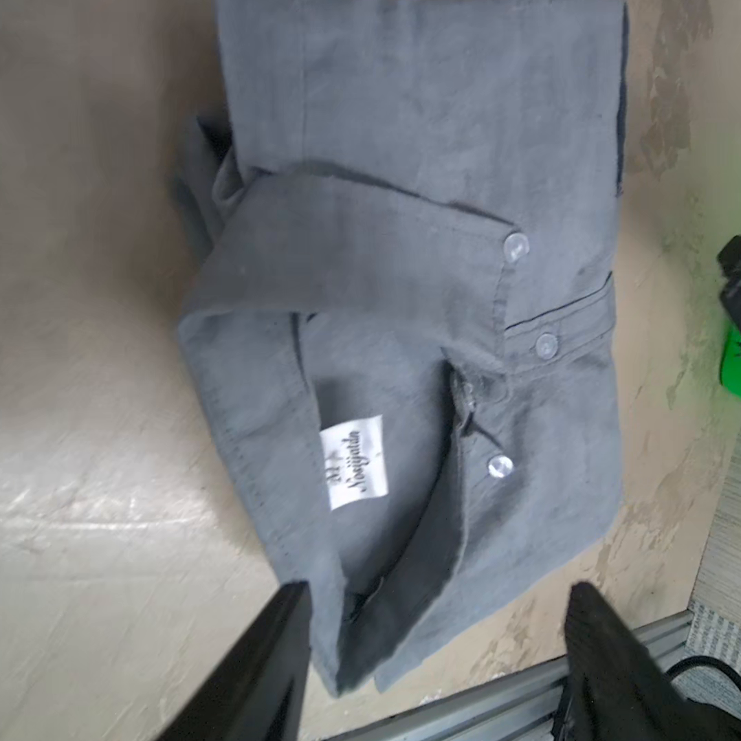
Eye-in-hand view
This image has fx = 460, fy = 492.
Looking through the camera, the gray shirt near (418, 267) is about 156 mm away.
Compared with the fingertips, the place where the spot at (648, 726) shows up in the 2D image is lower.
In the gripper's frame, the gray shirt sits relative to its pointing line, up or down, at 39 mm up.
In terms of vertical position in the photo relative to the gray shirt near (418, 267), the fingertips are further down.
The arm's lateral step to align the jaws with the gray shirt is 5 mm to the left.
